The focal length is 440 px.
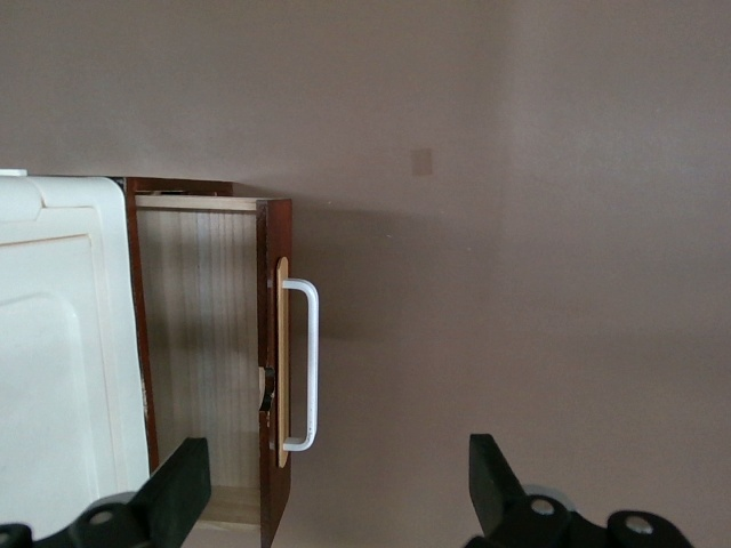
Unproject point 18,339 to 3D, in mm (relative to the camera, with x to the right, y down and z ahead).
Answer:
(-205, 35, 258)

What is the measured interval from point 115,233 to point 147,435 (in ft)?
0.581

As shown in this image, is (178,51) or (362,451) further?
(362,451)

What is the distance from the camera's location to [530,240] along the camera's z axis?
1.691 ft

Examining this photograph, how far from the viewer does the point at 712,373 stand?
0.527 m

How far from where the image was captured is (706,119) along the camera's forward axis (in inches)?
18.45

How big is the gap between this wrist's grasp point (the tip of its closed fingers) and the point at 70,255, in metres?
0.237

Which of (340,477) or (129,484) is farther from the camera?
(340,477)

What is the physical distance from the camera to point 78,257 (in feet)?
0.981

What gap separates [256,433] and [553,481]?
1.307ft

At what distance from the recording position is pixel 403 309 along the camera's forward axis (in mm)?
549

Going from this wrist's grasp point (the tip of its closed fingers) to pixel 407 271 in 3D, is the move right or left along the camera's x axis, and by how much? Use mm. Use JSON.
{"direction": "right", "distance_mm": 58}

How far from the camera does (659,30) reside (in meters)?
0.456

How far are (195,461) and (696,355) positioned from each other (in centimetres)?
59.0

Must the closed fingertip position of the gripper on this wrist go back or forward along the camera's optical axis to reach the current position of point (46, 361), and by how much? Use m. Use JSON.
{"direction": "forward", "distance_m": 0.114}

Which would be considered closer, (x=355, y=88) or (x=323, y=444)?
(x=355, y=88)

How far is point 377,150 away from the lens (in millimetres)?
511

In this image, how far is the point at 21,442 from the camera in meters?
0.261

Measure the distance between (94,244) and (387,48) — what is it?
0.361 m

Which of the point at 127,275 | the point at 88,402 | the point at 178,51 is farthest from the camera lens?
the point at 178,51

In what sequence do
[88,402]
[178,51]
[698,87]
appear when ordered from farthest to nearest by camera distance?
[178,51]
[698,87]
[88,402]

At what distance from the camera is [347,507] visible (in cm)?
62.1

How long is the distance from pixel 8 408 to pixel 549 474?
578 mm

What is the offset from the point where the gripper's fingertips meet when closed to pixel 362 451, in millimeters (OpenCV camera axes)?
(3, 179, 435)

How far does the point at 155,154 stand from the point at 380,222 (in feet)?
0.945

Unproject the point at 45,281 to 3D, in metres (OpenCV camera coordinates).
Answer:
(-0.202, 0.001, 0.274)

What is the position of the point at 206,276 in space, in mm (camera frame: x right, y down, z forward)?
(-148, -3, 402)
